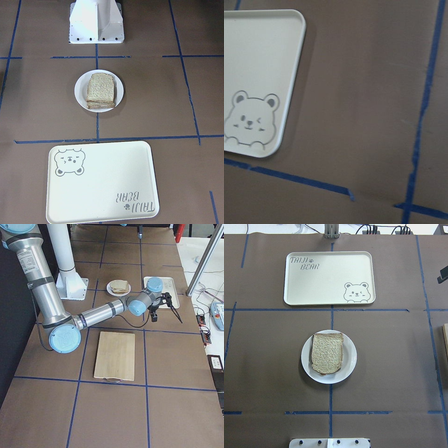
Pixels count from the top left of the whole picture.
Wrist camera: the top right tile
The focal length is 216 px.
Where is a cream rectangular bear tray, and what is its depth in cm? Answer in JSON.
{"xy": [256, 61], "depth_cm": 40.6}
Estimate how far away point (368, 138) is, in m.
0.330
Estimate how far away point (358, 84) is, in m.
0.351
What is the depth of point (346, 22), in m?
0.378
